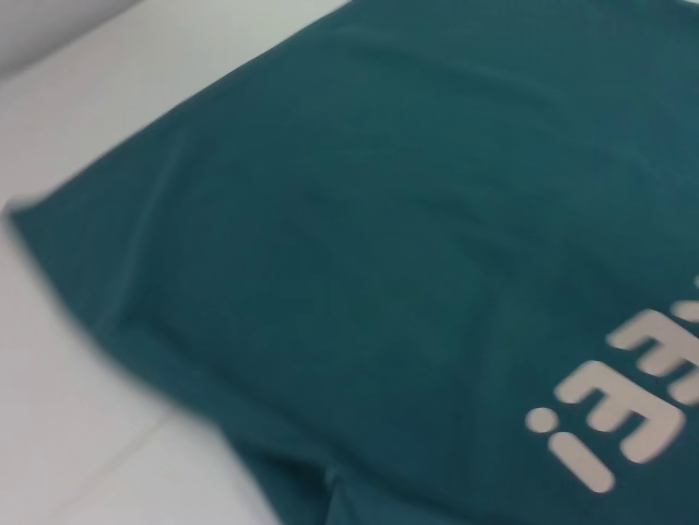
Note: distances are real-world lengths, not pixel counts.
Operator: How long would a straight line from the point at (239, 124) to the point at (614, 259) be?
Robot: 333 millimetres
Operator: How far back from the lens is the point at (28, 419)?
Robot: 415 millimetres
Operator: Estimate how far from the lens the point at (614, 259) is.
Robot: 375 millimetres
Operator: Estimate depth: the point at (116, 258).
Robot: 491 millimetres
